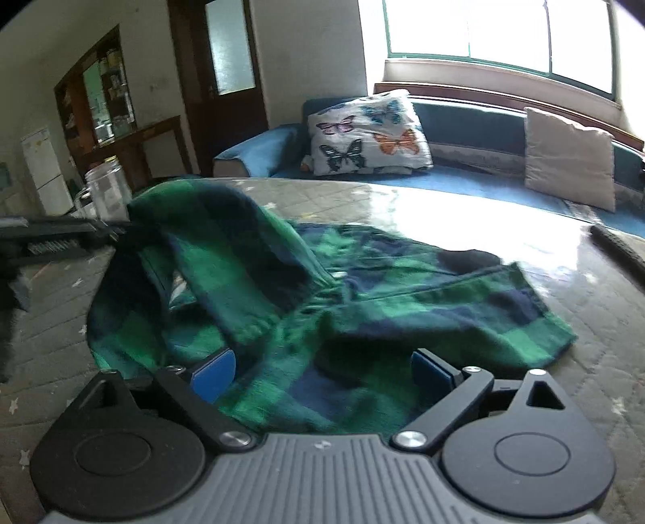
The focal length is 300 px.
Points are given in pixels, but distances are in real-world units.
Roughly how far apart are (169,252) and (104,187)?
0.37 meters

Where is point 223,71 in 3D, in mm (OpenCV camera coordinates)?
(-887, -1881, 2104)

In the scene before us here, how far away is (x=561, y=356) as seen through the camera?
7.71 inches

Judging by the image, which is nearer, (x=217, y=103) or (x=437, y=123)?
(x=437, y=123)

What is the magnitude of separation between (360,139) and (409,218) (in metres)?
1.17

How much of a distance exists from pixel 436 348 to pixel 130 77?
11.337ft

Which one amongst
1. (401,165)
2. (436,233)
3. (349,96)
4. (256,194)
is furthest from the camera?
(349,96)

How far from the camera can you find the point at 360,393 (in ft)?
0.59

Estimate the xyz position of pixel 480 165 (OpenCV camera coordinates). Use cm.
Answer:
(88.5, -65.0, 142.8)

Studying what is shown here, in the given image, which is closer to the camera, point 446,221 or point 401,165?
point 446,221

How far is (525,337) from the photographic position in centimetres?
21.5

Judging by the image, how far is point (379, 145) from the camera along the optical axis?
1.36 m

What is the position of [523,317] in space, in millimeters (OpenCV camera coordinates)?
(185, 33, 229)

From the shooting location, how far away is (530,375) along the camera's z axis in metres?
0.07

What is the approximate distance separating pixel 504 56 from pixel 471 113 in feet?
3.40

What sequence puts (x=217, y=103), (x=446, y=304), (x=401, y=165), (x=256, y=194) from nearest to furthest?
1. (x=446, y=304)
2. (x=256, y=194)
3. (x=401, y=165)
4. (x=217, y=103)

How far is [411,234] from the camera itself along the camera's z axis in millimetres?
364

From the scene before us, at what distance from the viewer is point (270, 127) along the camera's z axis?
1.99 meters

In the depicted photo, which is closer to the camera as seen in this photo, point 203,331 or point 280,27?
point 203,331

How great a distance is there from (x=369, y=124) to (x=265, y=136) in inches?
23.41

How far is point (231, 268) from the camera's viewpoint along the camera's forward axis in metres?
0.24

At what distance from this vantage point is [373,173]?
55.59 inches

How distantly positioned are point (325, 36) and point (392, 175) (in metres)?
1.08
